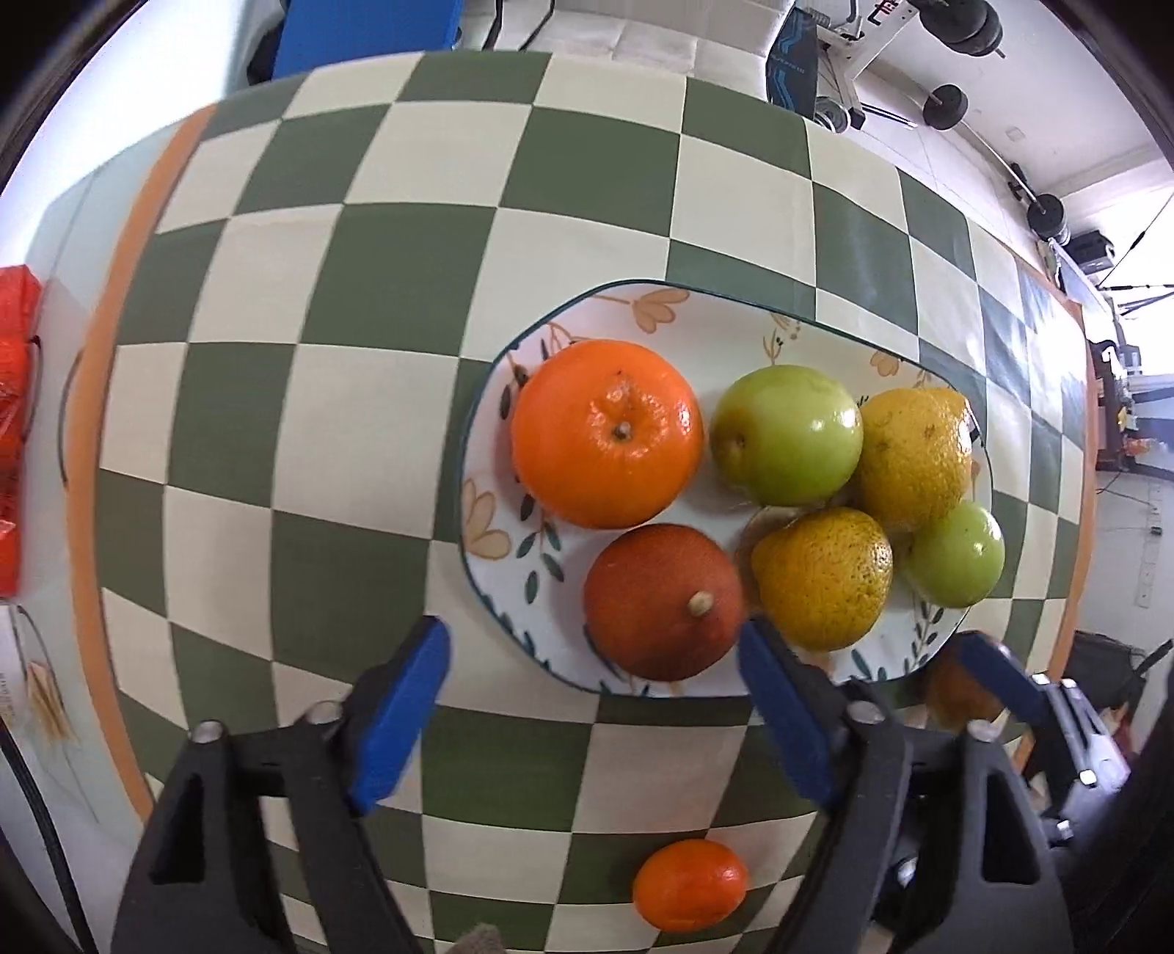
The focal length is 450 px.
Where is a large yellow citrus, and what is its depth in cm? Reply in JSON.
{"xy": [913, 459], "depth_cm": 13.5}
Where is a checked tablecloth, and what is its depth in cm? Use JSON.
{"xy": [293, 455], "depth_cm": 16.5}
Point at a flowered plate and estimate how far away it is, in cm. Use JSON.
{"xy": [484, 543], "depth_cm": 15.2}
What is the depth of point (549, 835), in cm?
18.9
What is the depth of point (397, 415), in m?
0.170
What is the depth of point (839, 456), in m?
0.137
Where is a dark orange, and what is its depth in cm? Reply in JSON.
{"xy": [664, 602], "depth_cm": 12.7}
